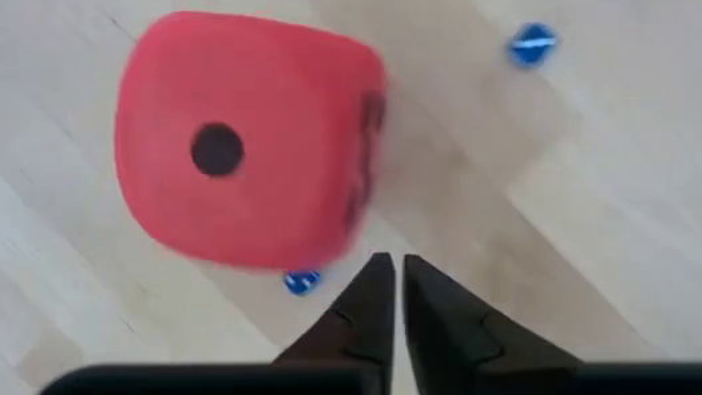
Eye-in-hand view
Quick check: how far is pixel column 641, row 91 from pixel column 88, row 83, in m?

roughly 0.268m

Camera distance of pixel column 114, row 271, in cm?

roughly 24.7cm

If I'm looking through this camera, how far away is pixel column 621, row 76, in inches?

roughly 7.2in

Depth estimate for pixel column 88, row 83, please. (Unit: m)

roughly 0.231m

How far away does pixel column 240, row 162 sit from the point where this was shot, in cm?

roughly 12.8cm

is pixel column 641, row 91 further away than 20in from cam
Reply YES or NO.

NO

